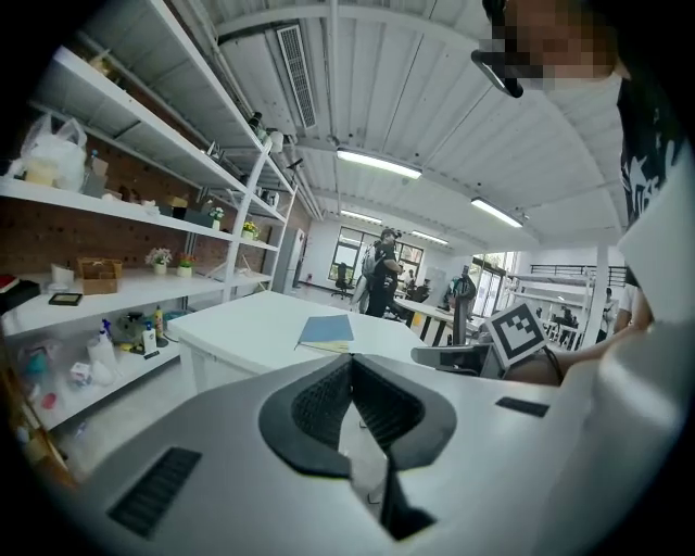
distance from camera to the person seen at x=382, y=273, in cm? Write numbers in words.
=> two hundred six centimetres
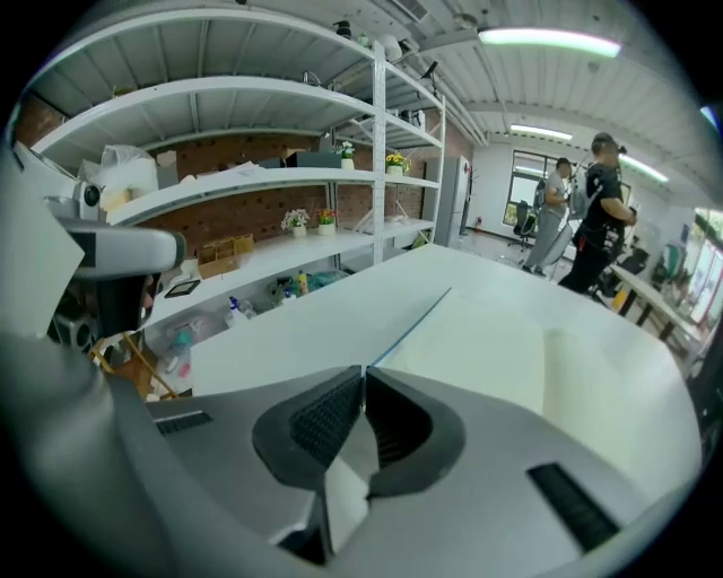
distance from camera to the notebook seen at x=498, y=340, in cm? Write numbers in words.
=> seventeen centimetres
